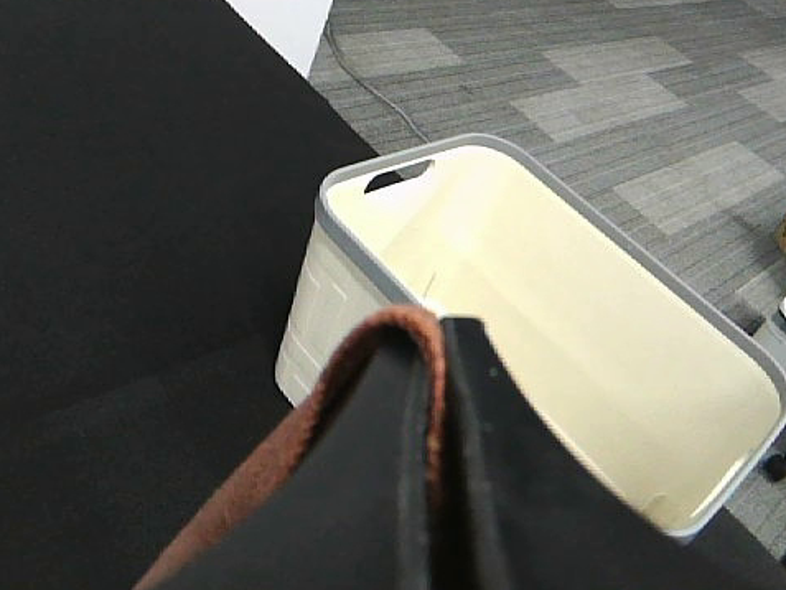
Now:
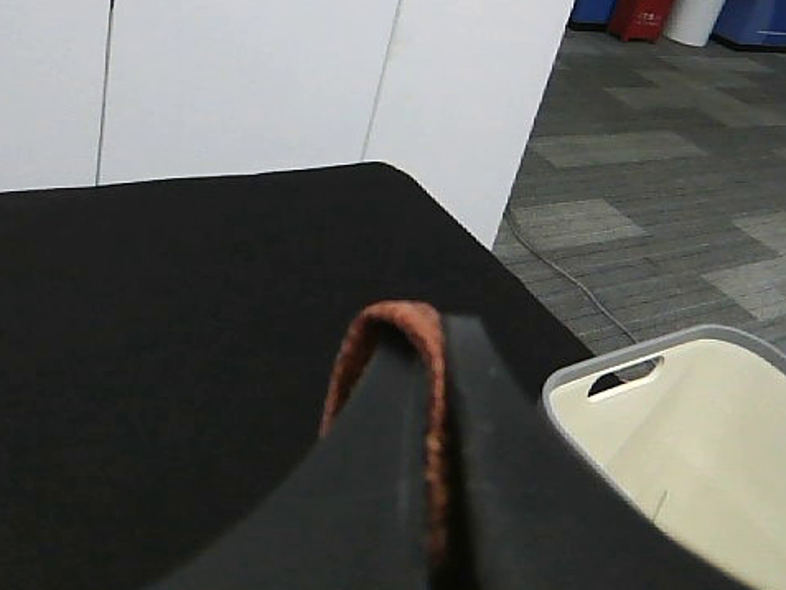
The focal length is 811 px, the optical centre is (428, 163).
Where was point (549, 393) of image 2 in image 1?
[326, 190]
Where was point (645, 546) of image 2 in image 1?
on the gripper
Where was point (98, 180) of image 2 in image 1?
out of view
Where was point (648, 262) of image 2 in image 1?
[463, 90]
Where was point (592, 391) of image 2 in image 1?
[367, 189]
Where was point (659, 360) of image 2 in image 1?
[430, 162]
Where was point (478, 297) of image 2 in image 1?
[284, 114]
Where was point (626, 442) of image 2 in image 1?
[400, 232]
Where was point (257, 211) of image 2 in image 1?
[54, 25]
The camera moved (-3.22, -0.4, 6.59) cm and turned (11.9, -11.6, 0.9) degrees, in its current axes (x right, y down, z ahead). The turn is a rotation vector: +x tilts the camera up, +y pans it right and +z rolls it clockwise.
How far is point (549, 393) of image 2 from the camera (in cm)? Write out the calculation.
Match in image 1: (326, 190)
Lens distortion: small
Without the rotation = (326, 190) rotated by (-11.9, 11.6, -0.9) degrees = (493, 363)
Shift in x = 493 - 549 = -56 px
Pixels from centre = 493 - 428 = 65 px
Depth = (focal length × move right - pixels from centre × move ahead) / shift = (811 × (-3.22) - 65 × 6.59) / (-56) = (-2611.42 - 428.35) / (-56) = -3039.77 / (-56) = 54.3 cm
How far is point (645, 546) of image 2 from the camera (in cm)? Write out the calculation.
Match in image 1: it moves with the camera, so can't triangulate
Estimated depth ≈ 6.5 cm
